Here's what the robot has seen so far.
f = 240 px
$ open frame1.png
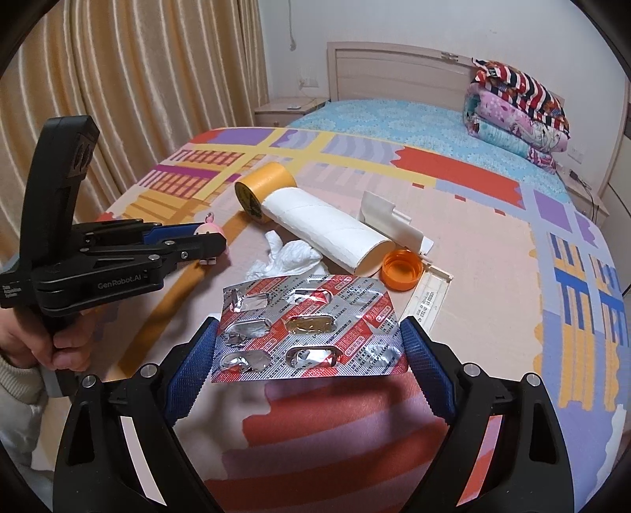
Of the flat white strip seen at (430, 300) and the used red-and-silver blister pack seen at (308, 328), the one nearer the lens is the used red-and-silver blister pack.
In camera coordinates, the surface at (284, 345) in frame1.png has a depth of 9.7 cm.
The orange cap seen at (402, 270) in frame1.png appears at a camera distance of 17.0 cm.
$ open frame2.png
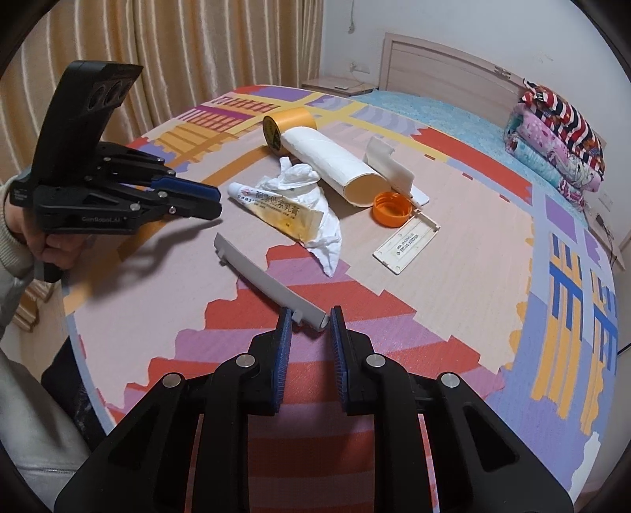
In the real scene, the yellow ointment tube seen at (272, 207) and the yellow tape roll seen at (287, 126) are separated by 9.3 cm, point to point.
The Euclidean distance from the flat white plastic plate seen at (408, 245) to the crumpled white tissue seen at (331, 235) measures 5.7 cm.
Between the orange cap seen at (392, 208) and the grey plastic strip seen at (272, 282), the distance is 10.8 cm.
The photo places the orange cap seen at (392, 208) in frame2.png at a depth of 18.1 cm.
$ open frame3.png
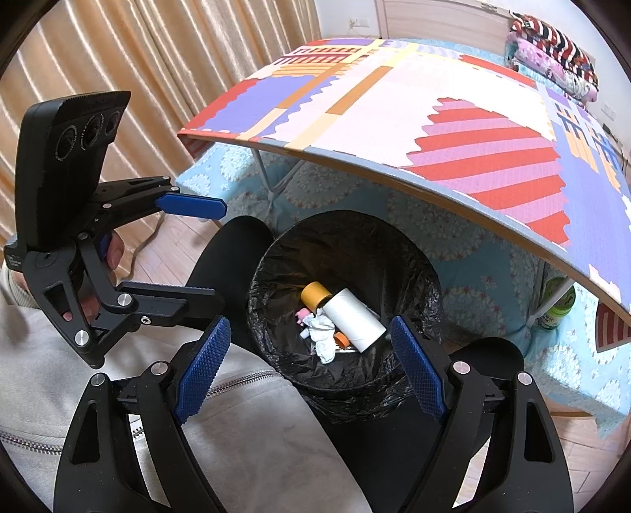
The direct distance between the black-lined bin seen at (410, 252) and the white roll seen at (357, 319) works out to 14.8 cm.
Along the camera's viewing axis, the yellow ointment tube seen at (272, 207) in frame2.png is 17.9 cm out.
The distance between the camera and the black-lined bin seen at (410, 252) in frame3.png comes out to 28.2 cm.
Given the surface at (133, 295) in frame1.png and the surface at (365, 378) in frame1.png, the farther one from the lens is the surface at (365, 378) in frame1.png.
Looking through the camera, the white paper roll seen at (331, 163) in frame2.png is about 17.3 cm away.
